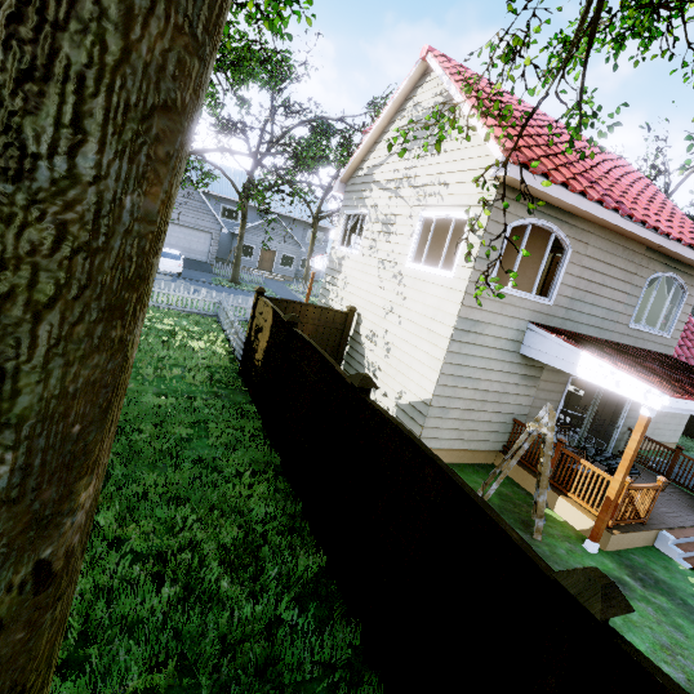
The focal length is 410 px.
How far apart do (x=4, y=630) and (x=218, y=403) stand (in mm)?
8417

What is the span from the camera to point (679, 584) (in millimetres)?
7152

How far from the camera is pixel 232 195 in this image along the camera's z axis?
39768mm

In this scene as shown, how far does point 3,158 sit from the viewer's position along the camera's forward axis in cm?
101

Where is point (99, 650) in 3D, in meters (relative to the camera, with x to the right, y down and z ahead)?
(-2.21, 2.72, 3.81)

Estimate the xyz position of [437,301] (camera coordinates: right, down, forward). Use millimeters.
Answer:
(2029, -1023, 9085)

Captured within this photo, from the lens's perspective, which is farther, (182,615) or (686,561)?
(686,561)

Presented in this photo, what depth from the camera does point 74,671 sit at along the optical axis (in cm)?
365

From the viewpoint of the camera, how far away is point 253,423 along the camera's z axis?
8974 millimetres

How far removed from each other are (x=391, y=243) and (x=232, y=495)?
7.74m

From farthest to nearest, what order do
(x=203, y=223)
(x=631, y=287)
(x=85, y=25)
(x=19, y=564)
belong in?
(x=203, y=223) → (x=631, y=287) → (x=19, y=564) → (x=85, y=25)

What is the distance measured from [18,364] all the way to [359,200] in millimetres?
13499

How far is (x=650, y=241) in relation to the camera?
31.0ft

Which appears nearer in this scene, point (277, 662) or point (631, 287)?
point (277, 662)

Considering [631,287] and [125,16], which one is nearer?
[125,16]

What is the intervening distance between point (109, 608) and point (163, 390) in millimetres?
5882

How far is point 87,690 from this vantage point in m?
3.43

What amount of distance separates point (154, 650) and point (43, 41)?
15.7 ft

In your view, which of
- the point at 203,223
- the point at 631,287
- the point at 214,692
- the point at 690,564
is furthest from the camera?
the point at 203,223

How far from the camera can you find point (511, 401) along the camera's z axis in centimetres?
978

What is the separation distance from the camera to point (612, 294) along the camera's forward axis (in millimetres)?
10044

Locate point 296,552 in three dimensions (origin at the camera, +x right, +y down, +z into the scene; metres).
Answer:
(-0.66, 2.72, 5.53)

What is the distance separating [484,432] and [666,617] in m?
4.38
